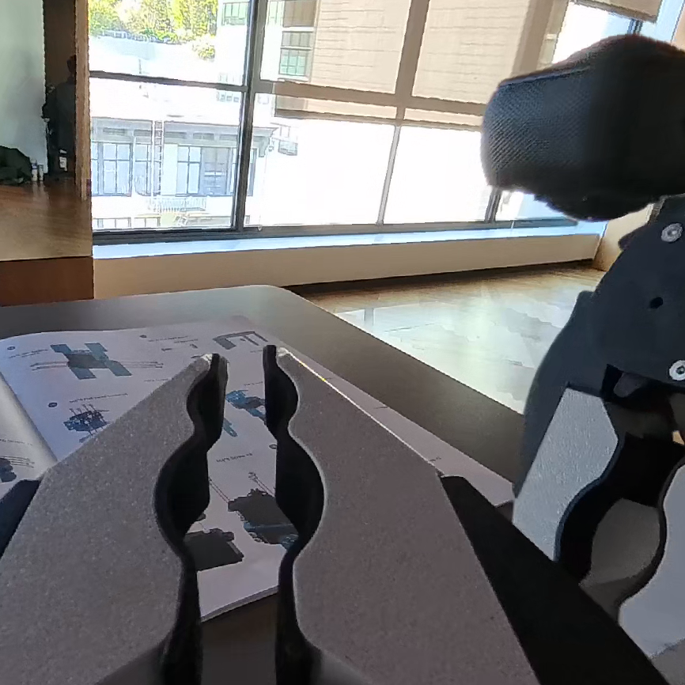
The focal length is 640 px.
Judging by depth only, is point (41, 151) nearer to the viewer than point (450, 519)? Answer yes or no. no
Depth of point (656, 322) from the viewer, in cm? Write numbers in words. twenty centimetres
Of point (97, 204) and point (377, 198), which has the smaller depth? point (97, 204)
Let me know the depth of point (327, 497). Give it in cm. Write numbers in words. nine centimetres
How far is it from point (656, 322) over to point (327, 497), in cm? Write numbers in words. fourteen centimetres
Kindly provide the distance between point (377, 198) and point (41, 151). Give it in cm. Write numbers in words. two hundred sixty-seven centimetres
